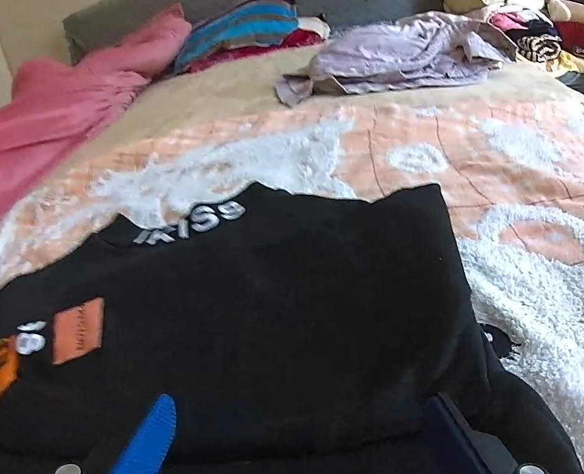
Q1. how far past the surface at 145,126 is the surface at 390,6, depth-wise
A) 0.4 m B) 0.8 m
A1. B

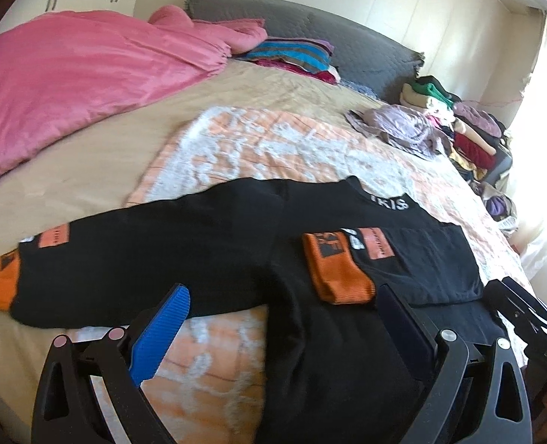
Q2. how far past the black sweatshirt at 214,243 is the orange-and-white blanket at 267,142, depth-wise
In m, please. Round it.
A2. 0.2 m

